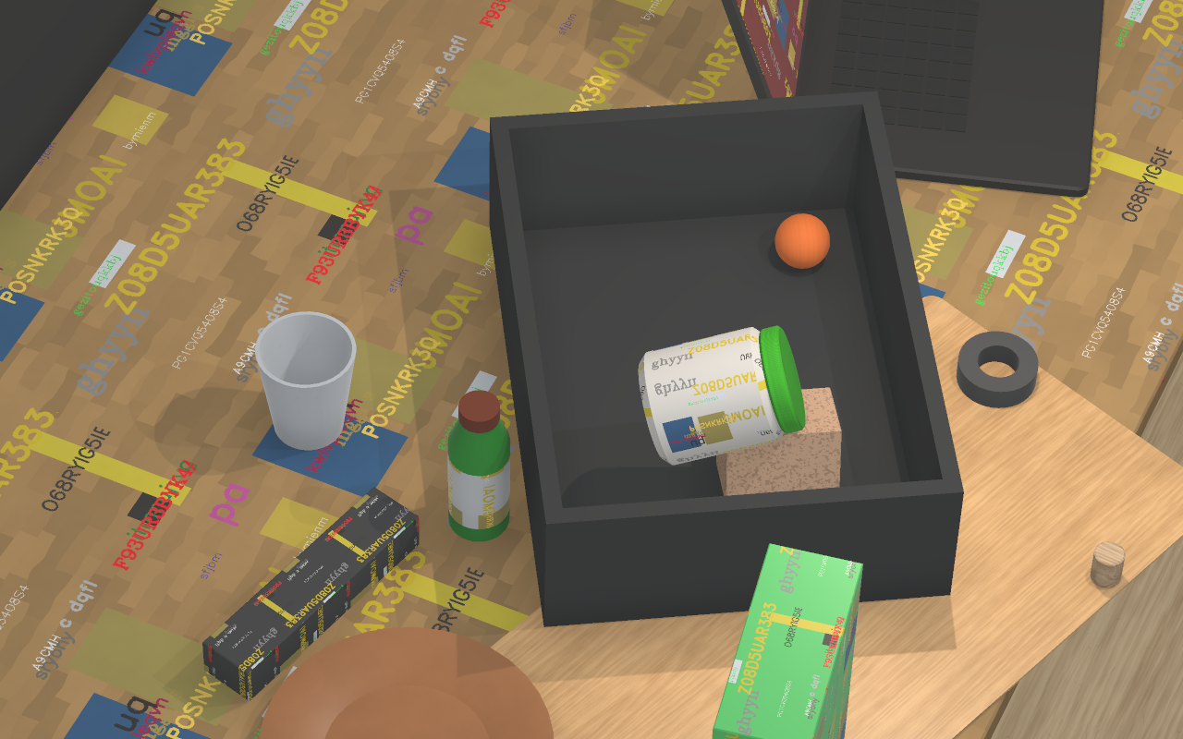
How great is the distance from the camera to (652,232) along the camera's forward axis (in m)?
3.54

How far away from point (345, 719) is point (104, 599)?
0.692 feet

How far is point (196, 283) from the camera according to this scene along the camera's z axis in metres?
3.50

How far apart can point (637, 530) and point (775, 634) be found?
24.8 cm

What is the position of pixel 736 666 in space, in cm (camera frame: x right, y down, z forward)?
(9.5, 19.6, 297.6)

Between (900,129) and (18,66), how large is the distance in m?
0.70

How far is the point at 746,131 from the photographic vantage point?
137.12 inches

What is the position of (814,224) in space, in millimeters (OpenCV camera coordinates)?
(173, -113, 3495)

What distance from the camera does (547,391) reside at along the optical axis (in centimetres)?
343.3

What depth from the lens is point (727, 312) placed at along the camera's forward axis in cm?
348.9

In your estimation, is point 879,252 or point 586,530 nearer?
point 586,530

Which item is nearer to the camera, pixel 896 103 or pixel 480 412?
pixel 480 412

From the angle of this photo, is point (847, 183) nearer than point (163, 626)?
No

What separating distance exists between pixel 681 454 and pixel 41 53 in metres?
0.63

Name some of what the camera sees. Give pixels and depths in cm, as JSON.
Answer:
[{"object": "bottle", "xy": [479, 469], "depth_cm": 328.0}]

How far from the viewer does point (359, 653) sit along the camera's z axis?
3.26 metres

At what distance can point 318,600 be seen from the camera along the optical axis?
10.701 feet

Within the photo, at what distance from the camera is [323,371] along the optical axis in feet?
11.18
